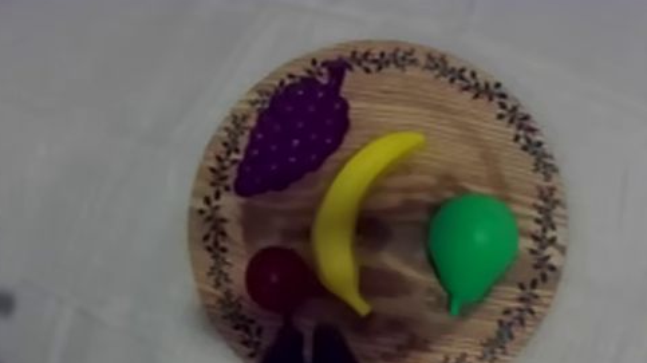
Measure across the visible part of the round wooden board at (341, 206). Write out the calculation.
Actual size ≈ 30.8 cm
Opposite edges: (201, 164), (560, 272)
Apparent size = √((560 - 201)² + (272 - 164)²) = 375 px
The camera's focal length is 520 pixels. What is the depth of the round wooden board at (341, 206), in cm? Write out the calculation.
Distance from the camera = focal length × actual size / apparent size = 520 × 30.8 / 375 = 42.7 cm
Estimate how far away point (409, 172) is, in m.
0.416
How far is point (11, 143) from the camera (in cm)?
47.0
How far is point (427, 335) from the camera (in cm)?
39.5
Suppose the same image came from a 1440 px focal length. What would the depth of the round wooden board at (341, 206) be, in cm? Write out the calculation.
Distance from the camera = focal length × actual size / apparent size = 1440 × 30.8 / 375 = 118.3 cm
